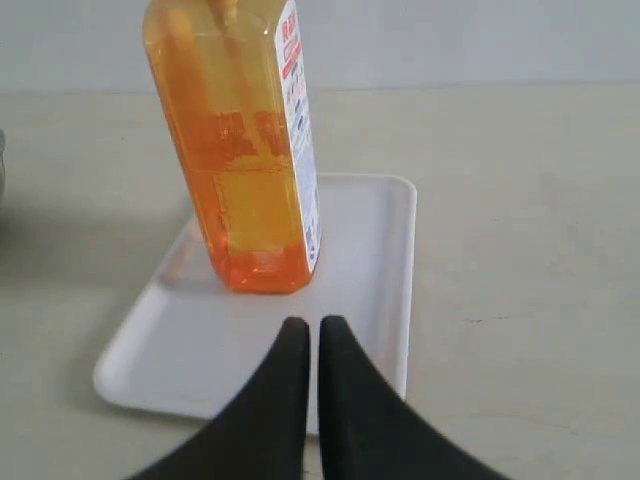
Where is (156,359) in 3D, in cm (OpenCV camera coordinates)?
(-10.9, 9.3, 33.1)

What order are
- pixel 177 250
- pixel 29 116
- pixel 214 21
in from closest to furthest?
pixel 214 21 → pixel 177 250 → pixel 29 116

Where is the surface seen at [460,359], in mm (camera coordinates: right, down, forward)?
(89, 88, 311)

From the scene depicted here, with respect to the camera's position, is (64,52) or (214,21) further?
(64,52)

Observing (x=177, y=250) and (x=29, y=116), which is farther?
(x=29, y=116)

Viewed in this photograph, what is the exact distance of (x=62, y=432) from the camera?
295 mm

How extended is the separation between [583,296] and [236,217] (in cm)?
24.4

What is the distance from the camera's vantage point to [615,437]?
10.40 inches

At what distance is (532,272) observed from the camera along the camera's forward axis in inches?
14.42

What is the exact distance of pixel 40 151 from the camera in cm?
59.7

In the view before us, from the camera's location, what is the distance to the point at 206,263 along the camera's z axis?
405 millimetres

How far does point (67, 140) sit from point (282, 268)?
0.410m

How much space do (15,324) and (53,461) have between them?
0.130 m

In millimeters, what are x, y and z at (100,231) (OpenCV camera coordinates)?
(-201, 10, 456)

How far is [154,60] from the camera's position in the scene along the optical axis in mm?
271

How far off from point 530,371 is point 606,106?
0.396m

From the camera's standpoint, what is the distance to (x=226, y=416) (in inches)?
2.94

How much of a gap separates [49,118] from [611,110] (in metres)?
0.701

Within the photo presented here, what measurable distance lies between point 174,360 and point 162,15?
0.213 m

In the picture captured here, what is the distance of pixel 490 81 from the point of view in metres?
0.632

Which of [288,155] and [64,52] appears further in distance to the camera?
[64,52]

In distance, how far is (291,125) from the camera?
0.978 feet

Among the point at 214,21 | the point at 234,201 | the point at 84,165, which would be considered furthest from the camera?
the point at 84,165
